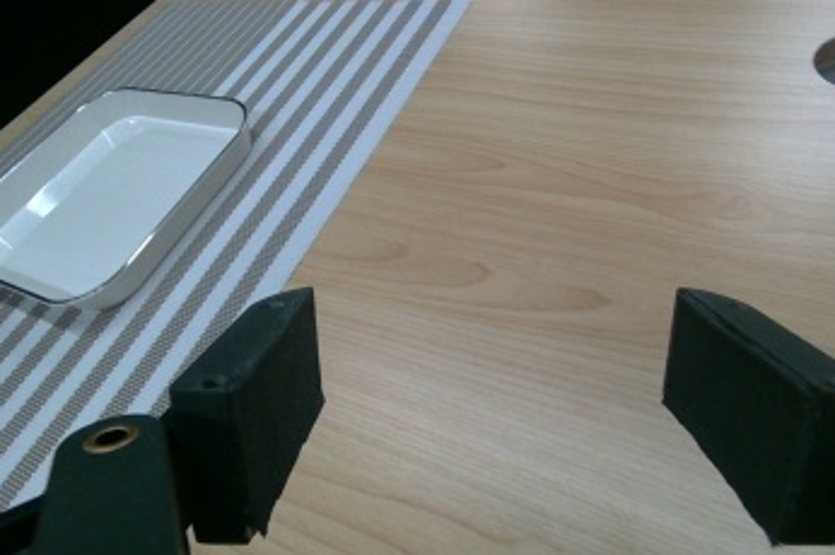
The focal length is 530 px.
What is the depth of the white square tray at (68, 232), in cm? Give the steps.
Actual size ≈ 15.2 cm
Edge pixels: (15, 285), (205, 96)
Size in pixels = sqrt((205 - 15)^2 + (285 - 96)^2) = 268 px
Depth = focal length * actual size / size in pixels = 530 * 15.2 / 268 = 30.1 cm
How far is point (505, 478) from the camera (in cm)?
17.5
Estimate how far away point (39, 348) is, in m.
0.26
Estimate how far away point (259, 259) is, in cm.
25.9
